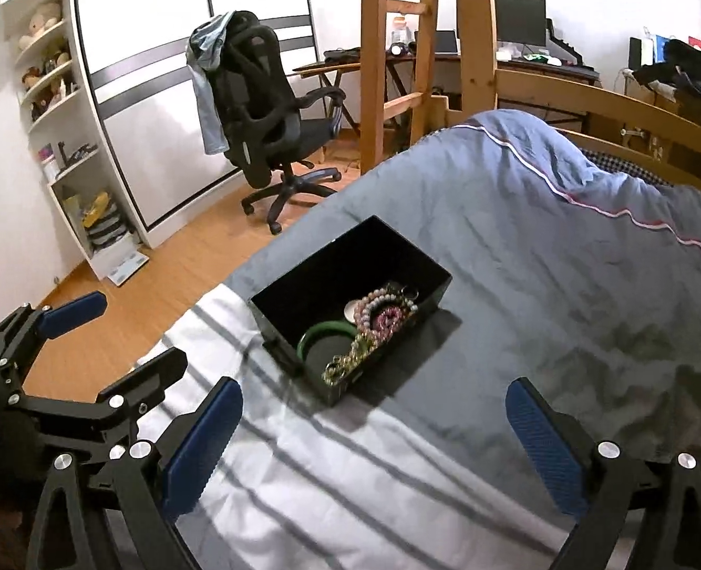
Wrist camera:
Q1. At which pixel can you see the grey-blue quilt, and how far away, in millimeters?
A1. (560, 247), 383 mm

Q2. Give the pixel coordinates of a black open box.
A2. (323, 274)

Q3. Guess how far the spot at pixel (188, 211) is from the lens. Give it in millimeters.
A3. 1870

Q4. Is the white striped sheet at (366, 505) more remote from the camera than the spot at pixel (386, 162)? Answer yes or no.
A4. no

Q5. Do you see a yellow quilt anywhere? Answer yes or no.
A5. no

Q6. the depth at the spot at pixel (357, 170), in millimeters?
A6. 2003

